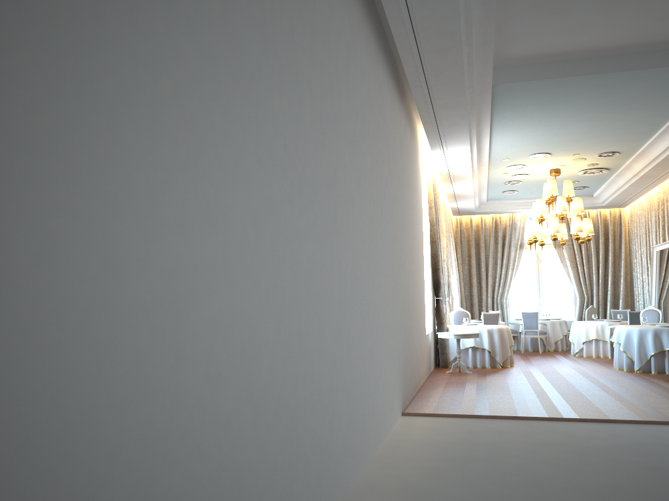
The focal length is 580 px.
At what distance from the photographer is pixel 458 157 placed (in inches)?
429

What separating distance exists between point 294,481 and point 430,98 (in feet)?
19.4

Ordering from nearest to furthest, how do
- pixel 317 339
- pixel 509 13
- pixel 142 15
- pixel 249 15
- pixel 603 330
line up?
pixel 142 15 → pixel 249 15 → pixel 317 339 → pixel 509 13 → pixel 603 330

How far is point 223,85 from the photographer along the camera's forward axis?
2.38 metres

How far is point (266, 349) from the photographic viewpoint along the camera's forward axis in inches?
108

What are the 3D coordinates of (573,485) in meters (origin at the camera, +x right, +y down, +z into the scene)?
(1.78, 1.75, 4.33)

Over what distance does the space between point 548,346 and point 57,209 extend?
15866mm

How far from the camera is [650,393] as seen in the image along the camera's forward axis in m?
8.36

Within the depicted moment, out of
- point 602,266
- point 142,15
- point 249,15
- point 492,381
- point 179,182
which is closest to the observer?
point 142,15

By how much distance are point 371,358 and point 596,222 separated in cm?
1431

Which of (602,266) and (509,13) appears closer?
(509,13)

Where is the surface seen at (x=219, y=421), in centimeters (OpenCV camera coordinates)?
(-44, 66, 224)

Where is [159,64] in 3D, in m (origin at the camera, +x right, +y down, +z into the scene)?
(-0.58, -0.61, 1.90)

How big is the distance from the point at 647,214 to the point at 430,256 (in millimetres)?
7021

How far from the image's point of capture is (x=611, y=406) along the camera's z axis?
7.32 metres

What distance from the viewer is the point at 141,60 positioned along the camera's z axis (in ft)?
5.90

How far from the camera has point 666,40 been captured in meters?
7.23

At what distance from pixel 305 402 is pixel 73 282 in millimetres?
2073

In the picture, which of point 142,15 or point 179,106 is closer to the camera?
point 142,15

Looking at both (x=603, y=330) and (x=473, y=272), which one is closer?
(x=603, y=330)

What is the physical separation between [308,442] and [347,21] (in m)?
3.35

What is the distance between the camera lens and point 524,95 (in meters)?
8.40

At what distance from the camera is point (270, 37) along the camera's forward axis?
2.96 metres
